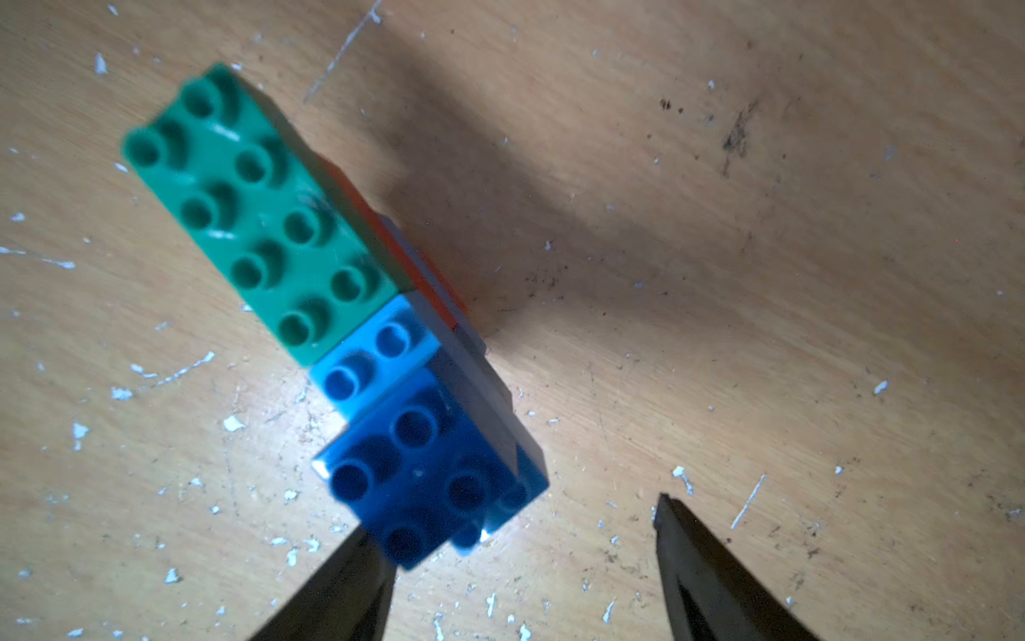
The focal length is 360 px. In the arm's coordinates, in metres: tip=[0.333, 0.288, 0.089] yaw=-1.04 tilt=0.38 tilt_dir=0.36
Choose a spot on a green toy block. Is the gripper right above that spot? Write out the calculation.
Green toy block: at (222, 158)
Going straight down, the gripper lands at: (507, 416)
Gap right in the image ≈ -0.059 m
Gap up in the image ≈ 0.081 m
Image right, in the arm's axes = (cos(yaw), sin(yaw)) = (cos(-1.04), sin(-1.04)) = (0.506, -0.862)
Image up, in the arm's axes = (-sin(yaw), cos(yaw)) = (0.862, 0.506)
Move = gap right × image right + gap up × image up = -0.059 × (0.506, -0.862) + 0.081 × (0.862, 0.506) = (0.040, 0.092) m
Target = tip + move = (0.333, 0.288) + (0.040, 0.092) = (0.373, 0.380) m
Distance to move = √(0.040² + 0.092²) = 0.100 m
Lined up (within 0.02 m)? 0.100 ≥ 0.02, so no
